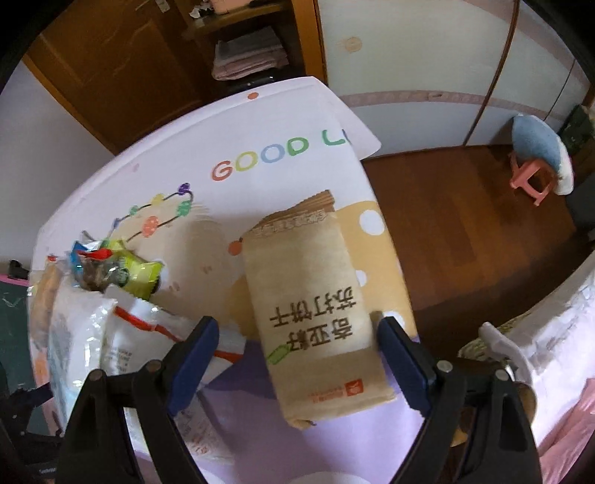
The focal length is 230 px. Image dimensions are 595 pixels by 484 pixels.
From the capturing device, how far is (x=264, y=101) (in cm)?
19.1

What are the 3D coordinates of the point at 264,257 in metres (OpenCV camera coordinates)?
(-0.019, 0.000, 0.126)

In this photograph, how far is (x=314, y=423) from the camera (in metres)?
0.11

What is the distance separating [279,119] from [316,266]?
143mm

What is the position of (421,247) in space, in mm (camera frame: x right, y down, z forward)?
(475, -35, 787)

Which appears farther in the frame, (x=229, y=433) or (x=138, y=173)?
(x=138, y=173)

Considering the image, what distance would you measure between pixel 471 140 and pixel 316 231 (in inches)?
49.57

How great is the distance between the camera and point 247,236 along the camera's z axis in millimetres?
133

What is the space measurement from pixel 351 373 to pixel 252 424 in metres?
0.07

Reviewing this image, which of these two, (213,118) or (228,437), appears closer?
(228,437)

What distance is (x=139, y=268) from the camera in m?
0.14

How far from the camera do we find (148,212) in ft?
0.57

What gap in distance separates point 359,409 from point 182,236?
166mm

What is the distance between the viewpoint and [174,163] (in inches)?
7.33

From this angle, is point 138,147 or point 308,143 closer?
point 308,143

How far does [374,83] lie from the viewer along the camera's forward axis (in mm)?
531

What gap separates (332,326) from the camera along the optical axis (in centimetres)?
10.9

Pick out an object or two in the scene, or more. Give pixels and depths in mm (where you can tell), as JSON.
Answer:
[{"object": "green wrapper", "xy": [141, 272], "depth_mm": 142}, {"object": "blue cushion", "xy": [533, 137]}]
